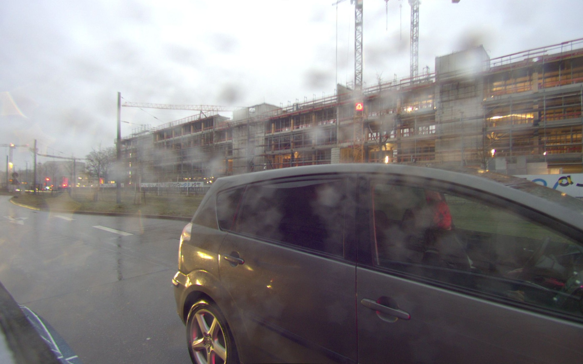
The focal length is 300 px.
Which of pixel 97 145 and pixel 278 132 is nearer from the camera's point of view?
pixel 97 145

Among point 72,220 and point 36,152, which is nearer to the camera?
point 72,220

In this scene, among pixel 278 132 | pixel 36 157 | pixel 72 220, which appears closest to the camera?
pixel 72 220

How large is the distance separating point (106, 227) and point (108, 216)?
4275 mm

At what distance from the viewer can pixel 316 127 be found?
2220 inches

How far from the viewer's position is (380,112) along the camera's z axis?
10.4 metres

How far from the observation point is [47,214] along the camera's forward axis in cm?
1570

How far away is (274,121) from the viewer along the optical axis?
2512 inches

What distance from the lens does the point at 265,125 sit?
66199mm

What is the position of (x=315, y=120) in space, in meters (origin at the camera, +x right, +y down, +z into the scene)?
(5.26, -11.13, 57.09)

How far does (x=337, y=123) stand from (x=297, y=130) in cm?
1819

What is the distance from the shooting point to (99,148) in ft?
99.5

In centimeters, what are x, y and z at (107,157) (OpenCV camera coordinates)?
(-1809, -226, 3050)

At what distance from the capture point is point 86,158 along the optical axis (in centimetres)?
2957

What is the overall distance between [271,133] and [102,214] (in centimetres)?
5157

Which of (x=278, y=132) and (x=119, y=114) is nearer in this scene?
(x=119, y=114)

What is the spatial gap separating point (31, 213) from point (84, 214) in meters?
3.93

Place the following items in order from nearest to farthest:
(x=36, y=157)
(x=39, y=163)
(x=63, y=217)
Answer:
(x=63, y=217) → (x=39, y=163) → (x=36, y=157)

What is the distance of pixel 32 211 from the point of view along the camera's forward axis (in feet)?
58.2

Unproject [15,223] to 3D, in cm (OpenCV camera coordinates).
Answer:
(-1085, 165, 1213)

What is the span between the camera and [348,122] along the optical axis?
51.7 metres

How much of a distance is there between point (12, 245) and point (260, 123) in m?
60.1

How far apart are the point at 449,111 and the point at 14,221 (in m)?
45.5
